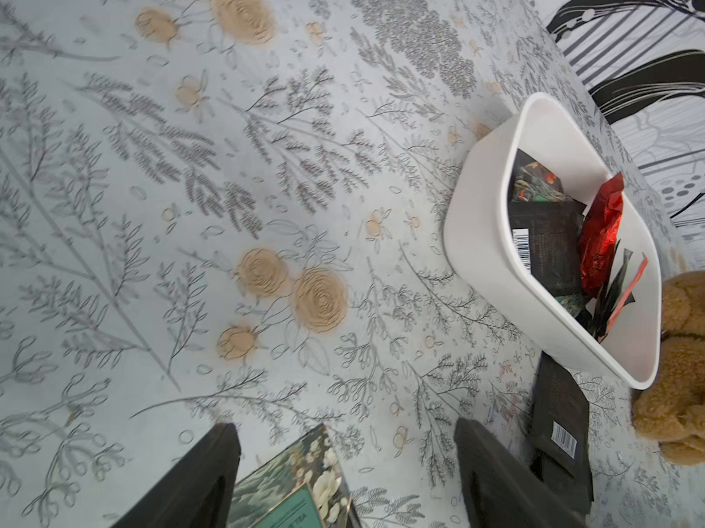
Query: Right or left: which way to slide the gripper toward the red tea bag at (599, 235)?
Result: Right.
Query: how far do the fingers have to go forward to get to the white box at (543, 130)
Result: 22.8cm.
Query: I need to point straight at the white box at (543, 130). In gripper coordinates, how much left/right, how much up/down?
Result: 18.3cm to the right and 6.9cm up.
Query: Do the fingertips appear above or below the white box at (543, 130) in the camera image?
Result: Below.
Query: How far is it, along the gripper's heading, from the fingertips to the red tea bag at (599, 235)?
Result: 17.5cm.
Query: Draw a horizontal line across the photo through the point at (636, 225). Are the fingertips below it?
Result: Yes.
